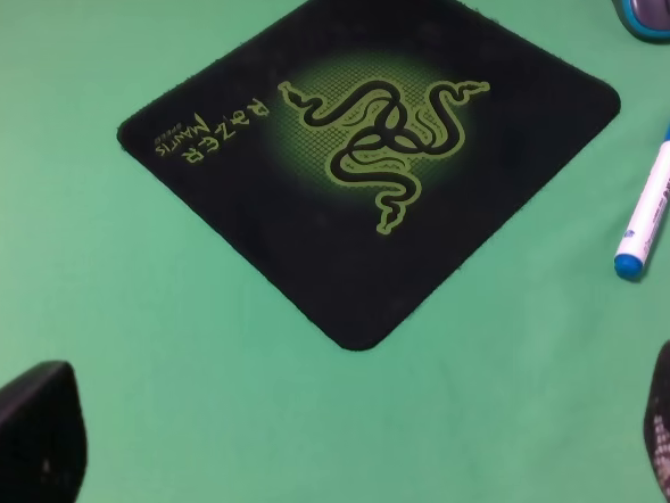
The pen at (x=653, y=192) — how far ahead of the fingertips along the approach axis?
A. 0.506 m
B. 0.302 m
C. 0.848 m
B
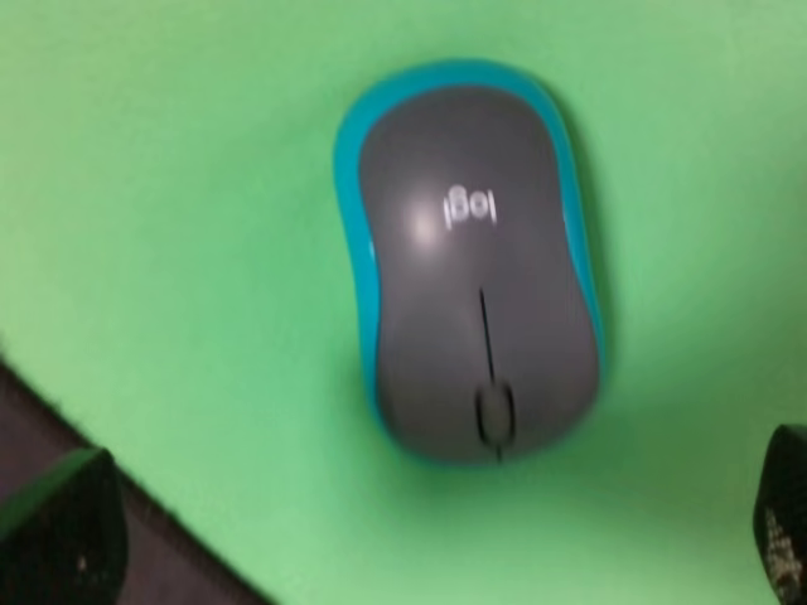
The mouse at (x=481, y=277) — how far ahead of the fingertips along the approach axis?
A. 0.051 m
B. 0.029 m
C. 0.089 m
A
